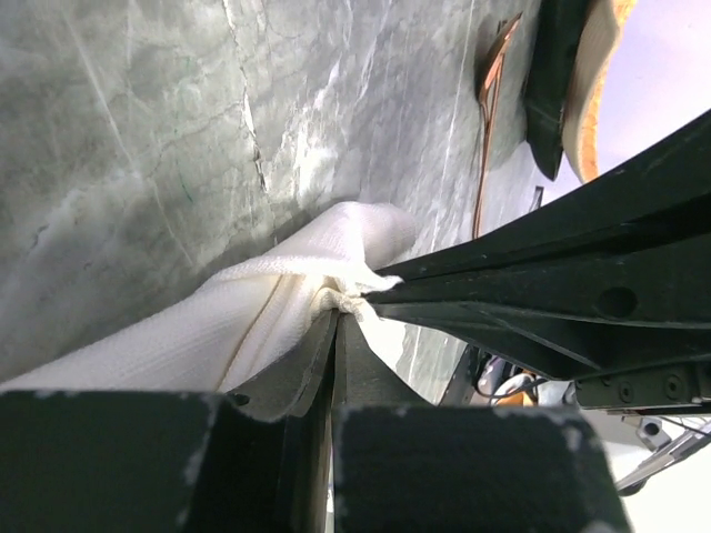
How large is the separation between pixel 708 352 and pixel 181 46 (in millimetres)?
136

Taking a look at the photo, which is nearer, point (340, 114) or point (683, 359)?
point (683, 359)

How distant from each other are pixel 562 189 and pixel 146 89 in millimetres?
751

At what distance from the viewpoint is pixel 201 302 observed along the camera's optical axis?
0.10 meters

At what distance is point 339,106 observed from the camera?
0.472 feet

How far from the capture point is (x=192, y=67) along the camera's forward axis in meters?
0.09

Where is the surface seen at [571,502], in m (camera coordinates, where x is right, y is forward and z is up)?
(0.015, 0.029, -0.016)

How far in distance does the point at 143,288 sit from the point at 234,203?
32 mm

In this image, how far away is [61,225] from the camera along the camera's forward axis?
2.99 inches

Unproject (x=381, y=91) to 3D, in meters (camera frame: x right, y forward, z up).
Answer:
(0.011, 0.167, 0.068)

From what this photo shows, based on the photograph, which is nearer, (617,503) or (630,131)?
(617,503)

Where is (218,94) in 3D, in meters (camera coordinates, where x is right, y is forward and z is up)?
(-0.031, 0.099, 0.040)

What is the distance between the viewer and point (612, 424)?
0.94m

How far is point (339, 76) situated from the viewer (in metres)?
0.14

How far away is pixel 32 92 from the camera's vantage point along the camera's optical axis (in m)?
0.07

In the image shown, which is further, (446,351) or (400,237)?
(446,351)

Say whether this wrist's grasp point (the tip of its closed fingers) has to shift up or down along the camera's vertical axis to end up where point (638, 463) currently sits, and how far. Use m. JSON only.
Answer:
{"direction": "down", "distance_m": 0.385}

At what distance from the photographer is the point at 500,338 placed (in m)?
0.15

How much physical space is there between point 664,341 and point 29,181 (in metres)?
0.14

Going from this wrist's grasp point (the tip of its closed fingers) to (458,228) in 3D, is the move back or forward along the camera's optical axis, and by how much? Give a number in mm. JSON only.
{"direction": "forward", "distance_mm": 164}

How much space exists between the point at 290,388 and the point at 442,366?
314 mm

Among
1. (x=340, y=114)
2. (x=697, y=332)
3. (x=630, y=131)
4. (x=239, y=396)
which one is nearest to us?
(x=239, y=396)

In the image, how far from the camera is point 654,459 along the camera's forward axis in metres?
0.80

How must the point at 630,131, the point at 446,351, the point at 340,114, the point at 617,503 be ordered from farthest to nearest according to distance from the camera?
1. the point at 630,131
2. the point at 446,351
3. the point at 340,114
4. the point at 617,503

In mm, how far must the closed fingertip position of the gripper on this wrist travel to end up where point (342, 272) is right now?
29

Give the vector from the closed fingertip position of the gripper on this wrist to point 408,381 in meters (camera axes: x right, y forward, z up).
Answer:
(0.043, 0.145, -0.058)

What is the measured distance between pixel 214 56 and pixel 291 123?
1.25 inches
